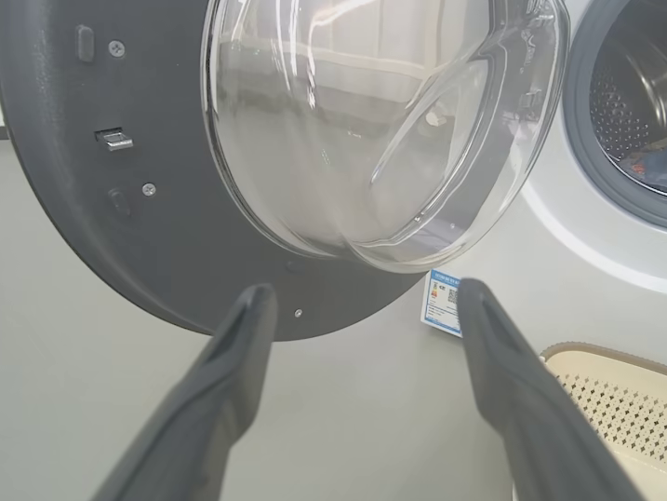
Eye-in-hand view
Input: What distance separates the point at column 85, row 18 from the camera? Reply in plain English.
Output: It's 20.1 cm away.
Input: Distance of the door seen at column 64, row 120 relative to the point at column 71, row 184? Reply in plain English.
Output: They're about 3.4 cm apart.
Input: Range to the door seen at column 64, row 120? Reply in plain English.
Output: I'd say 21.7 cm.
